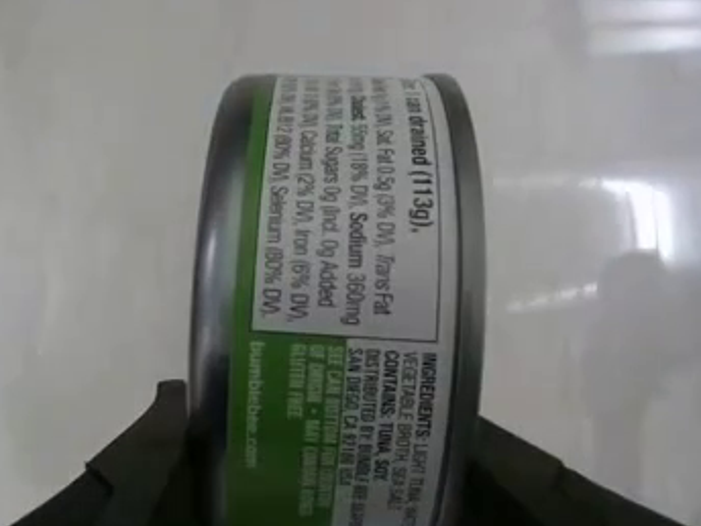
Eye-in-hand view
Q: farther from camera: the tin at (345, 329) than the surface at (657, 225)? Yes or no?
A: no
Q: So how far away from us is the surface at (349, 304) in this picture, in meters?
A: 0.073 m
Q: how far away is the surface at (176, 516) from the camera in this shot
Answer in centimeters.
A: 6.9 cm
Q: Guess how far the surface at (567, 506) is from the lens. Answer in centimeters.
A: 6.8 cm
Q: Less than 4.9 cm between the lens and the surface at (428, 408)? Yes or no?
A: no
